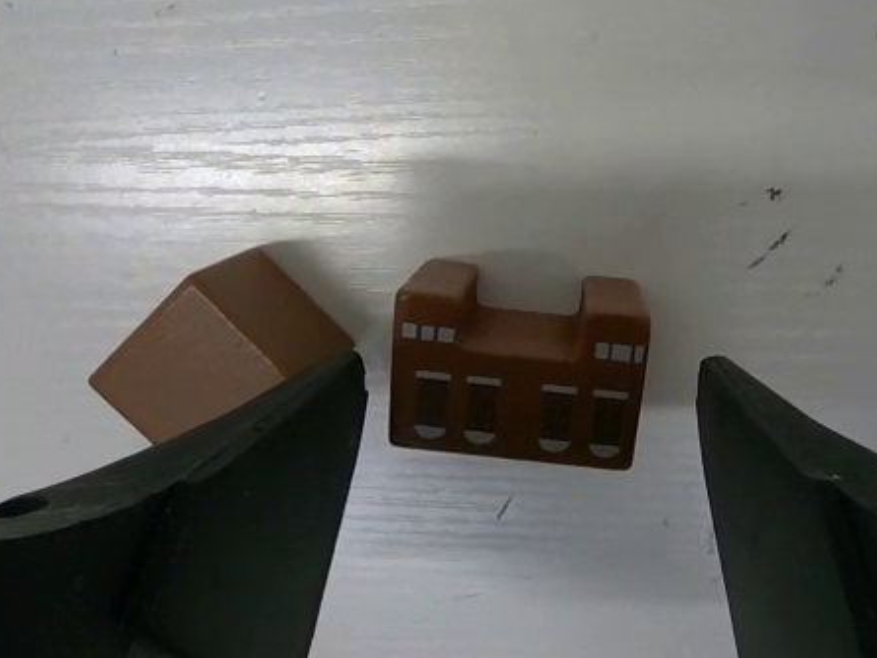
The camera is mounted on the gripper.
Please find the distance between the notched reddish-brown wood block @ 521,365 and the gripper's fingertips. Report lengths in centimeters. 1.3 centimetres
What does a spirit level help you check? Whether a surface is level or plumb
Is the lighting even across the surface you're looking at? No, there's a bright glare at upper left
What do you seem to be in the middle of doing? Probably lining up to grasp a toy block
If I'm looking through this camera, how far away is the plain wood cube @ 215,343, in centimeters? 13.4 centimetres
Which way is the plain wood cube @ 215,343, left or right of the gripper jaws? Left
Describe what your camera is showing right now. Two brown toy blocks, one plain and one notched with printed windows, sit on a pale wood-grain surface near two dark gripper fingers.
